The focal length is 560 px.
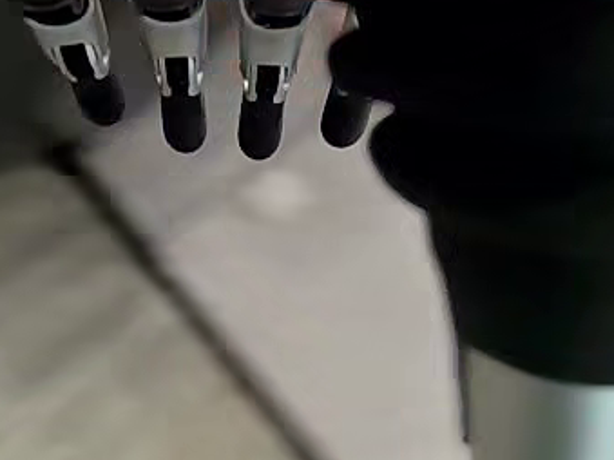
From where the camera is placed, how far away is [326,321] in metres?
1.090

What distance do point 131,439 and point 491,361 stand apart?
95.3 cm

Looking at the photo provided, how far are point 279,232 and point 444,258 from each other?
0.938 m

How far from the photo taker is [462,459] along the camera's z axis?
1.143 meters

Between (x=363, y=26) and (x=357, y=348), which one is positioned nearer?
(x=363, y=26)

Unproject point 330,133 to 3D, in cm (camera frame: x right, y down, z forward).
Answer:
(0.7, -3.3, 19.5)

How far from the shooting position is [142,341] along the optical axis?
39.93 inches

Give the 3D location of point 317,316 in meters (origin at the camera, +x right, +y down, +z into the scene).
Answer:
(0.018, 0.166, 1.087)

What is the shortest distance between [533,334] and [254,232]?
95.7 cm

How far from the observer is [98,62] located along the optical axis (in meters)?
0.154

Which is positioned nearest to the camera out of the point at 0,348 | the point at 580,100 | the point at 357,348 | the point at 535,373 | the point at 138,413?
the point at 580,100

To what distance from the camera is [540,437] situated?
114 mm

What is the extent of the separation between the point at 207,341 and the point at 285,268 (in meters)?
0.247

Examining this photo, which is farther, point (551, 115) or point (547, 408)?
point (547, 408)

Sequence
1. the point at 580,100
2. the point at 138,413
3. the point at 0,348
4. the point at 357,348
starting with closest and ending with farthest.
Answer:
the point at 580,100 → the point at 0,348 → the point at 138,413 → the point at 357,348

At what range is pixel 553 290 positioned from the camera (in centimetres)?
7.7

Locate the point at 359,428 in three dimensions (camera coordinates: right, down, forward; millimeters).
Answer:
(104, 409, 1177)

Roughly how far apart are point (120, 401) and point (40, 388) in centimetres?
14.8

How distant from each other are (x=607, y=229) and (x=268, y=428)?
1232 mm

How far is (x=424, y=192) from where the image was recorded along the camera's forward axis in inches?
3.05

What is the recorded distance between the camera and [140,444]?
94.2 centimetres

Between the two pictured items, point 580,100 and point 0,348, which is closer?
point 580,100

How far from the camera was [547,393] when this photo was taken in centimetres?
10.4
